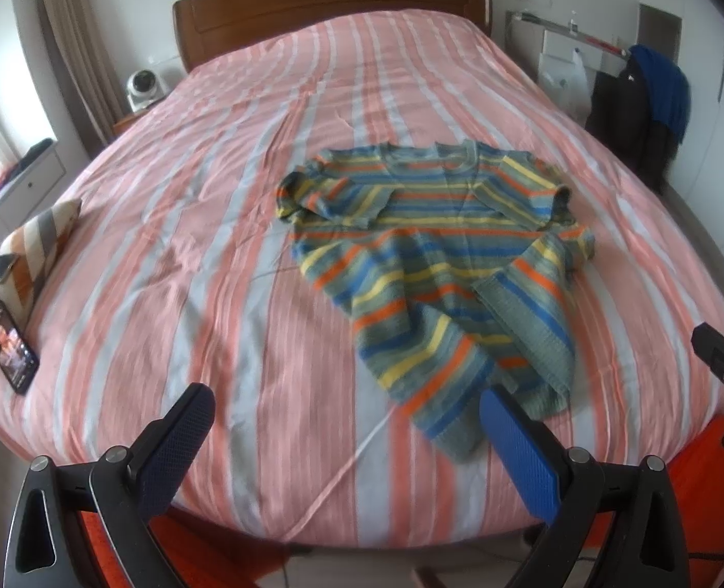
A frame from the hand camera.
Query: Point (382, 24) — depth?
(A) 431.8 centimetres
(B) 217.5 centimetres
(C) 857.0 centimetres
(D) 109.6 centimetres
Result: (D) 109.6 centimetres
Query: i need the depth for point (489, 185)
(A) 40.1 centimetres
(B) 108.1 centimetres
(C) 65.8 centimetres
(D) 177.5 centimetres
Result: (A) 40.1 centimetres
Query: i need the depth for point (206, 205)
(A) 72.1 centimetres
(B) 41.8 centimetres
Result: (B) 41.8 centimetres
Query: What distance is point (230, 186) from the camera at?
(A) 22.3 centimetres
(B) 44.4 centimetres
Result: (B) 44.4 centimetres
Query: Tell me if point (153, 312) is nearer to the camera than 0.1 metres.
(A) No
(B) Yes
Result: (A) No
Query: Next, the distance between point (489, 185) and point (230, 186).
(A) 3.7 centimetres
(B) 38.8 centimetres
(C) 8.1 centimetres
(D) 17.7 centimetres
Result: (B) 38.8 centimetres
